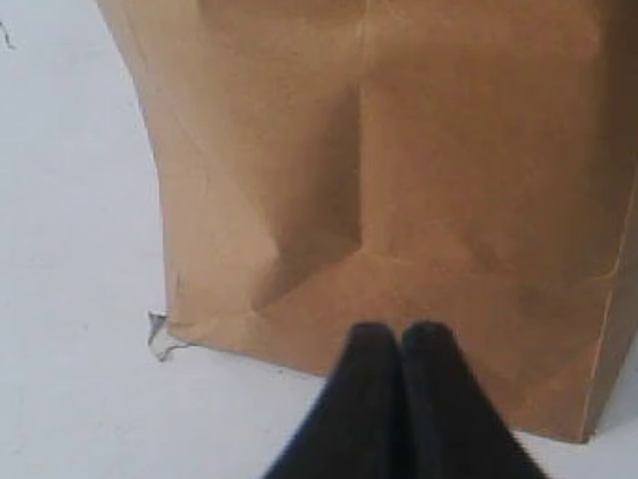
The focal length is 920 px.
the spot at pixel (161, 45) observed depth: 258 mm.
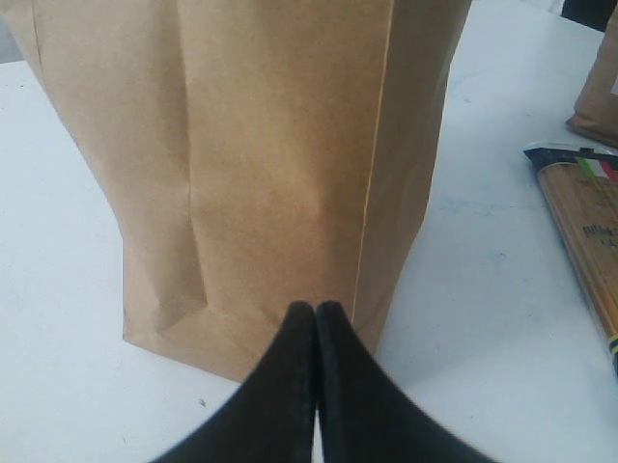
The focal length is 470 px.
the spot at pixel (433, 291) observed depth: 345 mm.
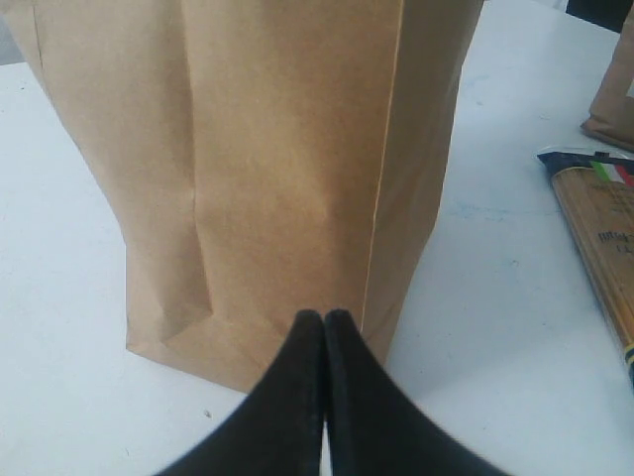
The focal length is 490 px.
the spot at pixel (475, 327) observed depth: 324 mm.
